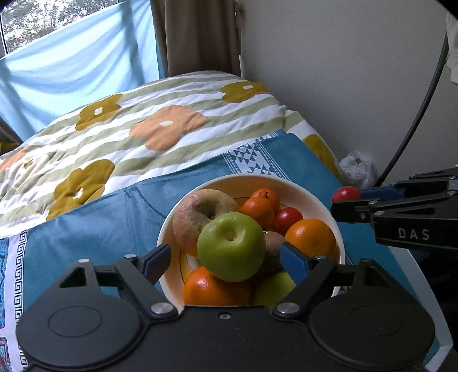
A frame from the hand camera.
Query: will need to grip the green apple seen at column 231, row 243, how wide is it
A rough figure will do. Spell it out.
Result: five centimetres
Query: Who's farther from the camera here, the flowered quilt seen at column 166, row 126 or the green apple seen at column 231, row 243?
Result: the flowered quilt
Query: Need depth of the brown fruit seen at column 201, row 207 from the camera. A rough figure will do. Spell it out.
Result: twenty centimetres
